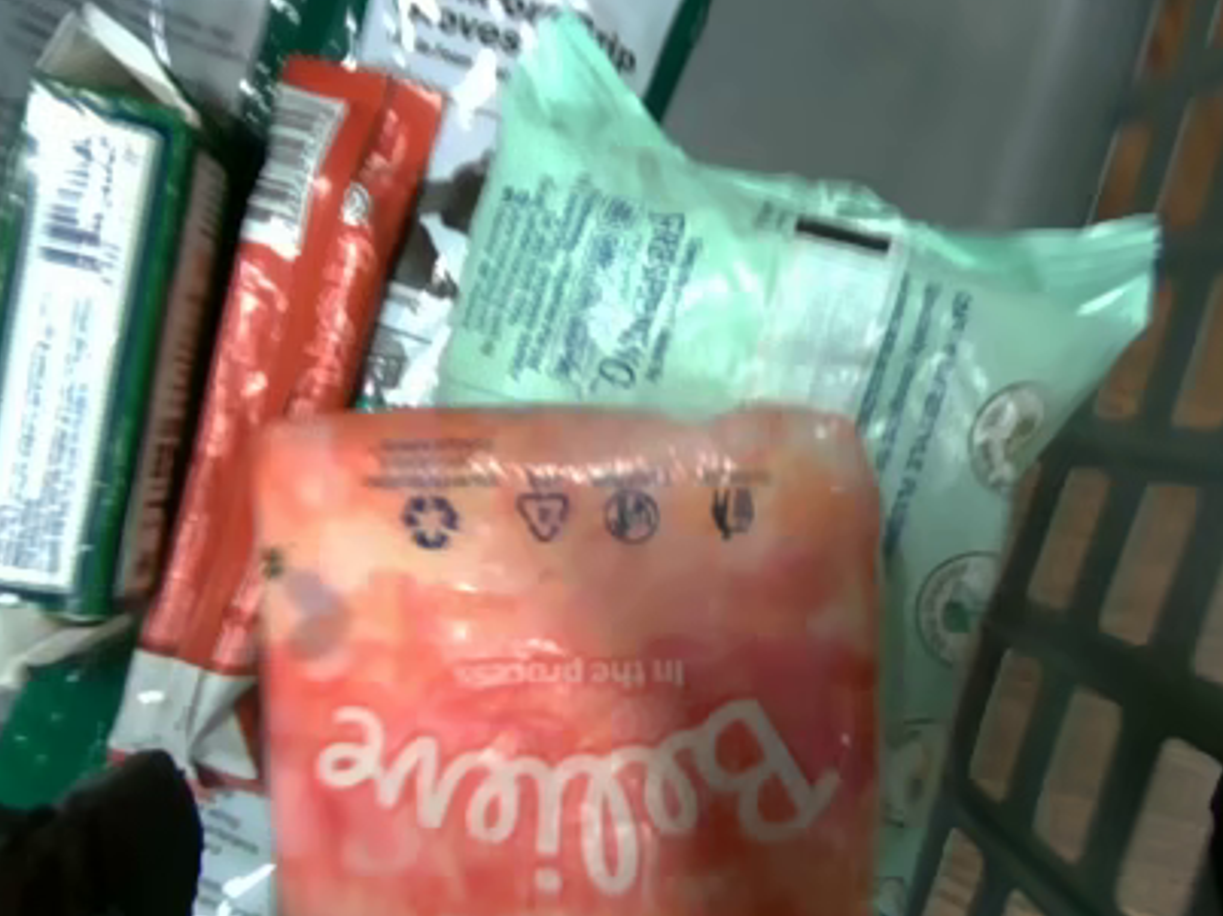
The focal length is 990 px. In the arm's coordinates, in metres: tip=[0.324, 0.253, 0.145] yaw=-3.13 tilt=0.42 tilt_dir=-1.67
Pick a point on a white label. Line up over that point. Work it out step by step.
White label: pixel (89, 156)
Spot straight below the gripper: (701, 802)
Offset right in the picture ≈ -0.104 m
Offset up in the picture ≈ 0.081 m
Picture right, in the arm's axes = (cos(yaw), sin(yaw)) = (cos(-3.13), sin(-3.13)) = (-1.000, -0.012)
Picture up, in the arm's axes = (-sin(yaw), cos(yaw)) = (0.012, -1.000)
Move = offset right × picture right + offset up × picture up = -0.104 × (-1.000, -0.012) + 0.081 × (0.012, -1.000) = (0.105, -0.080) m
New position = tip + move = (0.324, 0.253) + (0.105, -0.080) = (0.429, 0.173) m
Length of the move = √(0.105² + (-0.080)²) = 0.132 m
Lined up already (within 0.02 m)? 0.132 ≥ 0.02, so no
